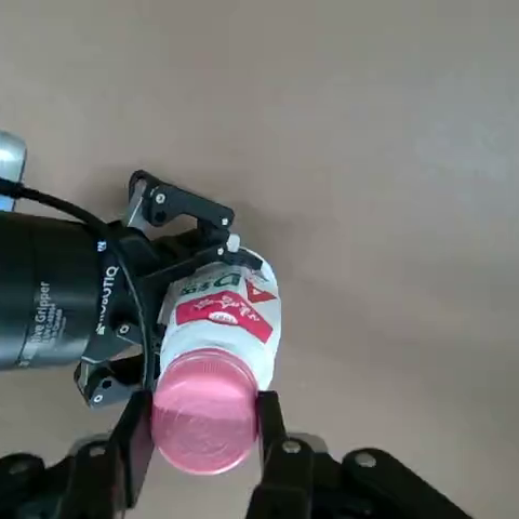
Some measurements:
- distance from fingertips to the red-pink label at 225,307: 5cm
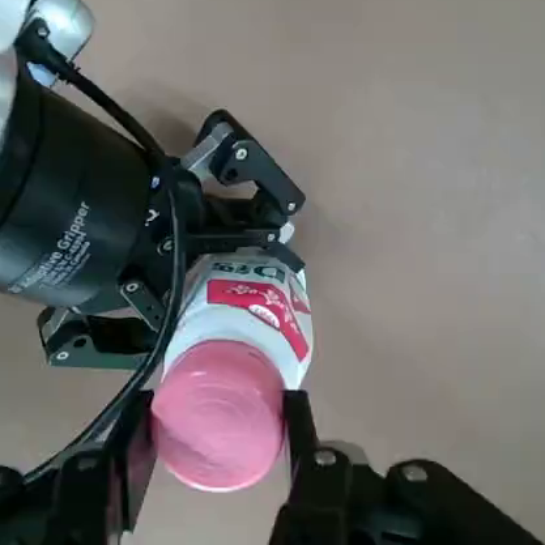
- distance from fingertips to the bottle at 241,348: 2cm
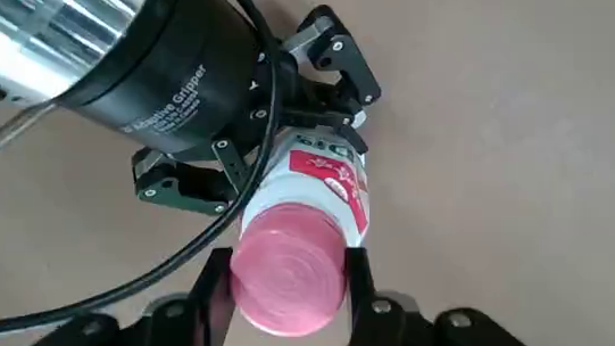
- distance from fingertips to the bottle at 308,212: 2cm
